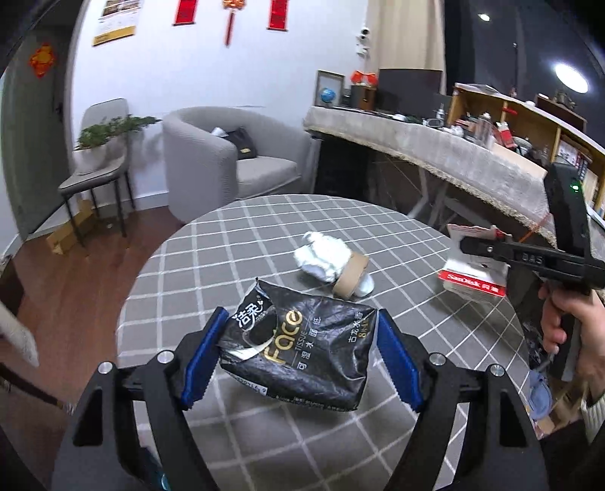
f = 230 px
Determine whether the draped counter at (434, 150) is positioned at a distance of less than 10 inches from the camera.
No.
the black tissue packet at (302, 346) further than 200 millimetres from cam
No.
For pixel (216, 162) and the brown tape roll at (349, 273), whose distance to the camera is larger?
Pixel (216, 162).
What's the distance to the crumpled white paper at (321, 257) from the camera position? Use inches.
8.6 inches.
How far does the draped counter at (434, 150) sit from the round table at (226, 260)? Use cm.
90.6 centimetres.
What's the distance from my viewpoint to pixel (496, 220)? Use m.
0.767 metres.
